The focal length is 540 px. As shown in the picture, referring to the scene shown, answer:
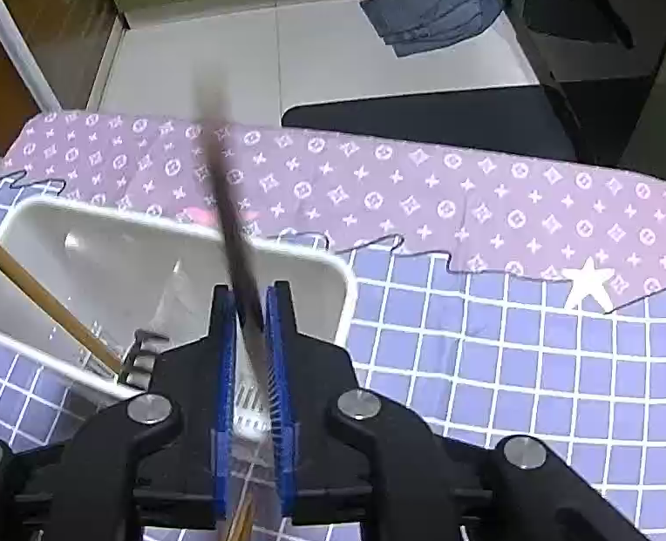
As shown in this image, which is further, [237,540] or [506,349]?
[506,349]

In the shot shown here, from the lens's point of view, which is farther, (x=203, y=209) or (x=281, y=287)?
(x=203, y=209)

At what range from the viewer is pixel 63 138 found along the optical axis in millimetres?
433

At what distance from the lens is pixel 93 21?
4.679 feet

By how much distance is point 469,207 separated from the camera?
0.371 meters

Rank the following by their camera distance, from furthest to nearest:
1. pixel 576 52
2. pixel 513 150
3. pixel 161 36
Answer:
pixel 161 36, pixel 513 150, pixel 576 52

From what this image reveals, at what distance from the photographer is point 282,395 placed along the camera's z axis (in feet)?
0.297

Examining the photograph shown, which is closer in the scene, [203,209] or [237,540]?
[237,540]

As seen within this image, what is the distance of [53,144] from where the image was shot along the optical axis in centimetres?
42.9

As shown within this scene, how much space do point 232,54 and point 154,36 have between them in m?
0.328

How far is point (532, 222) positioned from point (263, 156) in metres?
0.208

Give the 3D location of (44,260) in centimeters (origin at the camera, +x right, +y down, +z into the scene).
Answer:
(-12.7, -0.1, 21.4)

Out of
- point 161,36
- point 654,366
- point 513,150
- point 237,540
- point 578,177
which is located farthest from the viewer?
point 161,36

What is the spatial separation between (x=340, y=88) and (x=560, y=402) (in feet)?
4.291

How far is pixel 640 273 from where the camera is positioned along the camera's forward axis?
0.337 meters

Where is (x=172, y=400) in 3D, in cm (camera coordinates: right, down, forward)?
(-2.6, 2.2, 8.4)

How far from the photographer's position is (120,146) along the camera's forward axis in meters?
0.421

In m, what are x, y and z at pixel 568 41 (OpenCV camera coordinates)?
(0.615, -0.536, 1.169)

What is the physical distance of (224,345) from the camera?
0.101 metres

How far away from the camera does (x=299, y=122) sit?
55.10 inches

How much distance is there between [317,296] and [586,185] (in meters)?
0.282

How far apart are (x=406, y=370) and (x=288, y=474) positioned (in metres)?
0.249

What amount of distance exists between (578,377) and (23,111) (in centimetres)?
143.9
